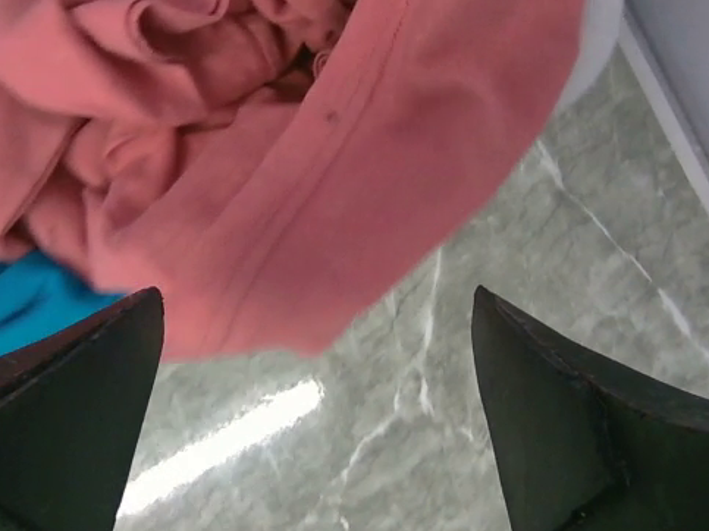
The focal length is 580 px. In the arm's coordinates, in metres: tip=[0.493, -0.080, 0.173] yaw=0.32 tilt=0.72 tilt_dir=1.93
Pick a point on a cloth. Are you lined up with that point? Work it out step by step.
Cloth: at (154, 143)
Spot straight below the gripper: (321, 277)
Offset right in the image ≈ -0.066 m
Offset up in the image ≈ 0.041 m
Image right, in the arm's axes = (cos(yaw), sin(yaw)) = (cos(0.32), sin(0.32)) = (0.949, 0.315)
Image up, in the arm's axes = (-sin(yaw), cos(yaw)) = (-0.315, 0.949)
Move = offset right × image right + offset up × image up = -0.066 × (0.949, 0.315) + 0.041 × (-0.315, 0.949) = (-0.076, 0.018) m
New position = tip + move = (0.493, -0.080) + (-0.076, 0.018) = (0.417, -0.062) m
Length of the move = √((-0.076)² + 0.018²) = 0.078 m
Lined up (within 0.02 m)? 0.078 ≥ 0.02, so no
